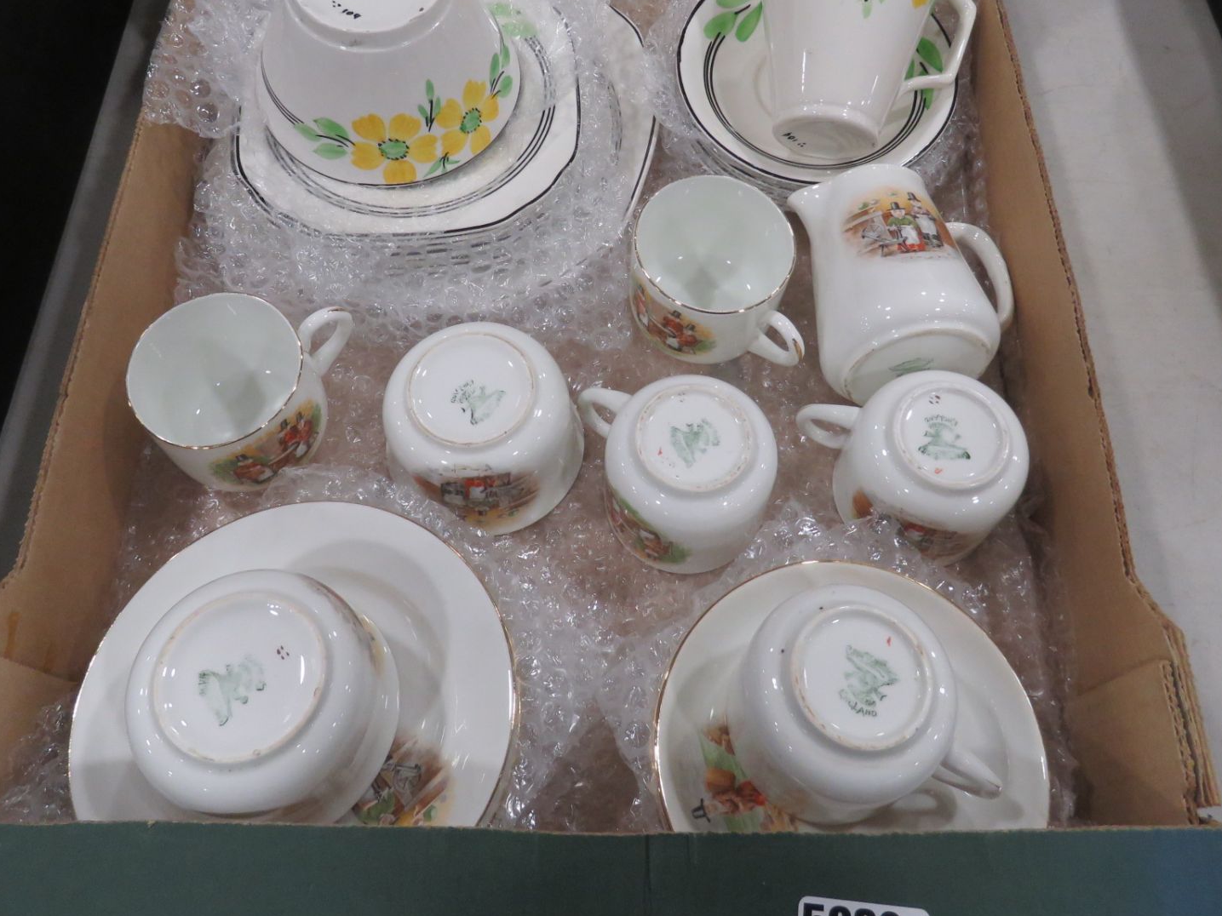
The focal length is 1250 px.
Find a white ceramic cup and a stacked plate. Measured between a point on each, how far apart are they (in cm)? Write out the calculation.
White ceramic cup: at (847, 707), depth ≈ 37.0 cm
Stacked plate: at (496, 168), depth ≈ 50.7 cm
Offset in the image plane ≈ 21.3 cm
Depth offset = 50.7 - 37.0 = 13.7 cm
Distance = √(offset in the image plane² + depth offset²) = √(21.3² + 13.7²) = 25.3 cm
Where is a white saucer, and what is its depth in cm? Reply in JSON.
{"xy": [392, 600], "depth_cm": 43.5}
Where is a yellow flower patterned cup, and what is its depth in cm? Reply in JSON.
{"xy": [383, 56], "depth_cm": 45.8}
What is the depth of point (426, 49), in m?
0.464
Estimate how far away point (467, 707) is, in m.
0.417
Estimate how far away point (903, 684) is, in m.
0.372
